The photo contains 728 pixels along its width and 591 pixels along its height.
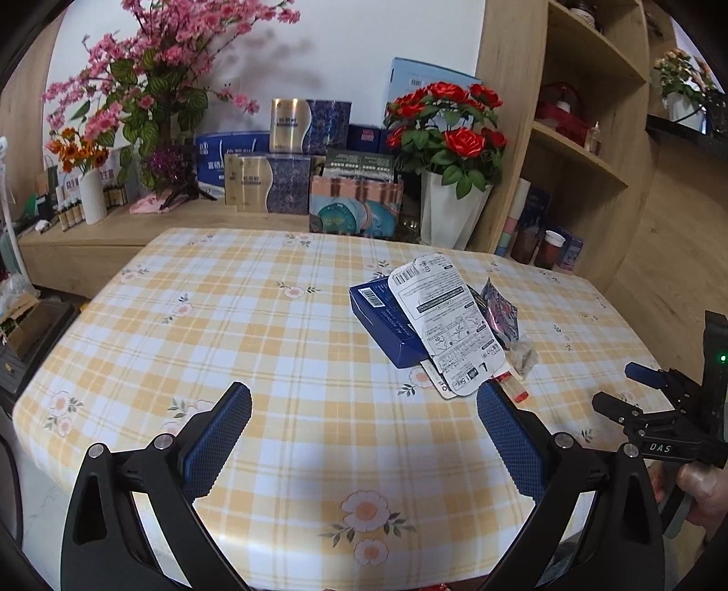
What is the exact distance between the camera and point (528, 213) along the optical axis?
830 millimetres

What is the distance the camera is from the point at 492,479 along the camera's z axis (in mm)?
208

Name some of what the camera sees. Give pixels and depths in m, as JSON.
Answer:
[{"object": "box", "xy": [387, 325], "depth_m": 0.312}]

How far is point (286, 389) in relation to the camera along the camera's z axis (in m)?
0.270

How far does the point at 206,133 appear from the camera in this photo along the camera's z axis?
702 millimetres

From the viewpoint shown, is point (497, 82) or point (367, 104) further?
point (367, 104)

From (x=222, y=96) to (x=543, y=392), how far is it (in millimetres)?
1051

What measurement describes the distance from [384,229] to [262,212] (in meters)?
0.364

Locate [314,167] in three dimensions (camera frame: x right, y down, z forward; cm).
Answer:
(-12.5, -35.1, 66.3)

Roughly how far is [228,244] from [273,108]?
40.5 cm

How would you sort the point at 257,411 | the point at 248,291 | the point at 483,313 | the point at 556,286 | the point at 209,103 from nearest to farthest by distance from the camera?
the point at 257,411 → the point at 483,313 → the point at 248,291 → the point at 556,286 → the point at 209,103

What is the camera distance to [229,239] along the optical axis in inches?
20.32

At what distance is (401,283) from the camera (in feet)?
1.043

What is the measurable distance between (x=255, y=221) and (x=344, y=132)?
0.334 metres

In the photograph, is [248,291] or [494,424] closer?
[494,424]

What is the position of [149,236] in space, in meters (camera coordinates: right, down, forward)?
(-0.560, -0.173, 0.564)

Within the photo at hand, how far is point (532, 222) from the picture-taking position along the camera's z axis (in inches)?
33.33

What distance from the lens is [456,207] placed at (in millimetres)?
580
